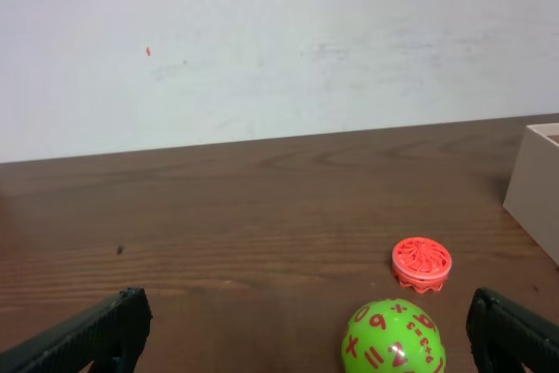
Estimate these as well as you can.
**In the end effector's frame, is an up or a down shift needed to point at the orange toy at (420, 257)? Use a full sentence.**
In the end effector's frame, pointing straight at the orange toy at (420, 257) requires the gripper to move down.

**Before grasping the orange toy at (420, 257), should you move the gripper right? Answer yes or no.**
yes

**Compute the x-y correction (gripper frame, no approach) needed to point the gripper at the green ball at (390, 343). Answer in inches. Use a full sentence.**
The sideways and vertical offset from the gripper's axis to the green ball at (390, 343) is 2.1 inches to the right and 3.8 inches down.

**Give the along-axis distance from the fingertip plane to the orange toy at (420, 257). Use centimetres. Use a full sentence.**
Moving straight along its axis, the tool tip reaches the level of the orange toy at (420, 257) after 17.5 centimetres.

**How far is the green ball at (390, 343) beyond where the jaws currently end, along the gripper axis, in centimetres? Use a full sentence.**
The approach-axis offset between the TCP and the green ball at (390, 343) is 6.6 centimetres.

